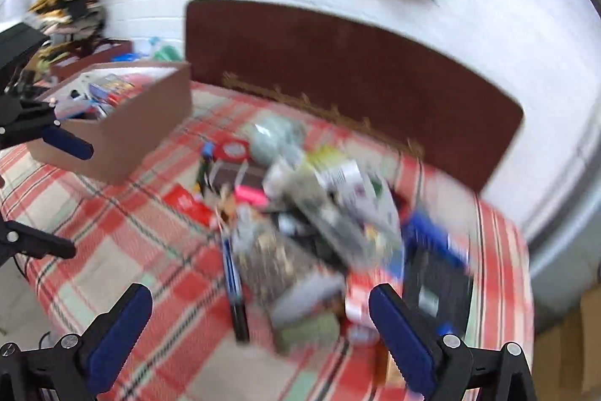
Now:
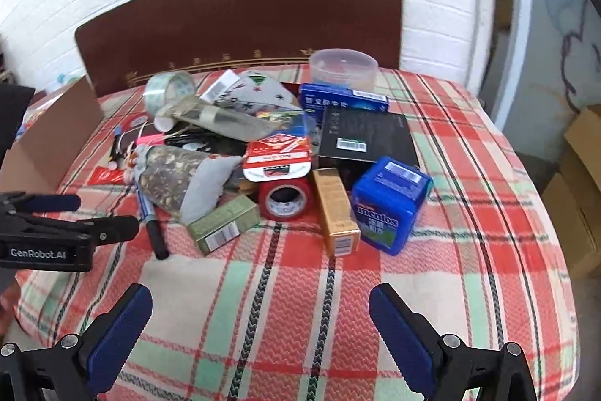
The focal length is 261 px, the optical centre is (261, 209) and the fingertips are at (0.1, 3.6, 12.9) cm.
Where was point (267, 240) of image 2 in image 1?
[334, 359]
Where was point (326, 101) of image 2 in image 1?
[423, 238]
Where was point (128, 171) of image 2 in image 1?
[218, 221]
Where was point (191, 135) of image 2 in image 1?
[294, 213]
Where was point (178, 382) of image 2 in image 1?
out of view
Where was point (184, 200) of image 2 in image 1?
[282, 302]
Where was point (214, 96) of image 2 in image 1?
[331, 183]
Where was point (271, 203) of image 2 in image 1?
[351, 331]
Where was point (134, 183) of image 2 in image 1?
[221, 236]
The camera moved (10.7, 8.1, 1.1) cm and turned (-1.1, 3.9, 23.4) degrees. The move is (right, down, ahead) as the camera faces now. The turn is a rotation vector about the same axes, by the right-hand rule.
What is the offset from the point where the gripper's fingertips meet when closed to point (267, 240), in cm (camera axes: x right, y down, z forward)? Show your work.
In image 1: (334, 359)
Lens distortion: too large to triangulate
Depth by eye ≈ 22.3 cm
Right of the camera = (x - centre x) · depth / focal length = (267 - 261) · 22.3 / 261 = 0.5 cm
Down from the camera = (y - centre y) · depth / focal length = (240 - 209) · 22.3 / 261 = 2.6 cm
From the fingertips = (right, down, depth) - fingertips = (0.5, 2.6, 22.3) - (0.1, 3.6, 12.9) = (0.4, -1.0, 9.4) cm
If I closed now, would that point be between the fingertips? no
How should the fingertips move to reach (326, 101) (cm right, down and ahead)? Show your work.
In image 1: (423, 238)
Lens distortion: too large to triangulate
Depth by eye ≈ 28.8 cm
Right of the camera ≈ 7.7 cm
Down from the camera ≈ -13.0 cm
From the fingertips = (right, down, depth) - fingertips = (7.7, -13.0, 28.8) - (0.1, 3.6, 12.9) = (7.6, -16.6, 15.9) cm
If I closed now, would that point be between the fingertips? no
